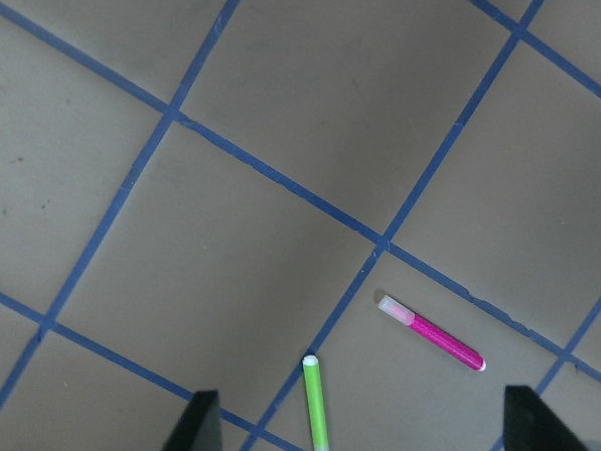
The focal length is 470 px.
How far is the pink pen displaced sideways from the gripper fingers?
right by 7.7 cm

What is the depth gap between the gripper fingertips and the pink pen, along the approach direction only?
about 31.0 cm

